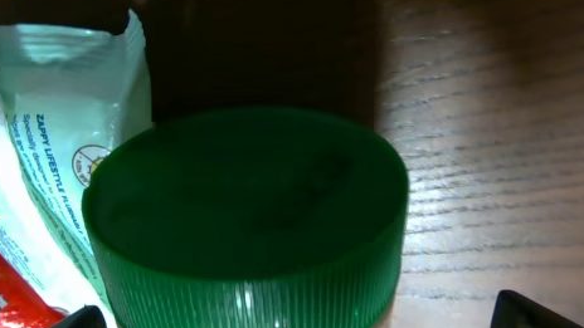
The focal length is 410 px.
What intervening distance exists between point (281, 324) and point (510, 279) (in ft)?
0.316

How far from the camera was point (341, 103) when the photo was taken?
109 mm

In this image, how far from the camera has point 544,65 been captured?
3.78 inches

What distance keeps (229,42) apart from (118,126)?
0.035m

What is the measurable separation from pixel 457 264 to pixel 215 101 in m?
0.090

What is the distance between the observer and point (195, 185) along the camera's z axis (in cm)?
7.9

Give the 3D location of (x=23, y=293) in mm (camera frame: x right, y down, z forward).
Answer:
(-93, 45, 137)

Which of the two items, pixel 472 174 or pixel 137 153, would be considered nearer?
pixel 137 153

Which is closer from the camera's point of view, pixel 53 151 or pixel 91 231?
pixel 91 231

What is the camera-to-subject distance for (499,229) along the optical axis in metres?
0.120

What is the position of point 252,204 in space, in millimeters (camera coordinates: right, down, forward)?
(-7, 7, 74)

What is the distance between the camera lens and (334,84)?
0.350ft

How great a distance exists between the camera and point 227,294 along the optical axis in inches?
2.41

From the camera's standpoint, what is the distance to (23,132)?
0.095m

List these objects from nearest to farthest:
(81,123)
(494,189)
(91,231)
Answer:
1. (91,231)
2. (81,123)
3. (494,189)

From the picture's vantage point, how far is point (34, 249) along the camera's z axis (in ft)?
0.388

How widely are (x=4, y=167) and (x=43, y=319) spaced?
0.071m

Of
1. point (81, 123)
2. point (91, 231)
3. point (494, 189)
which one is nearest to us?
point (91, 231)

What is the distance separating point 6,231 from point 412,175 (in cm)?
11.9

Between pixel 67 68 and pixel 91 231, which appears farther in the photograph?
pixel 67 68

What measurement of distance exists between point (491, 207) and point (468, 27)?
0.052 meters

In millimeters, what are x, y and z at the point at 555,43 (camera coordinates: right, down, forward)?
(60, -27, 93)

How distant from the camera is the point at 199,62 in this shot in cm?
11.0
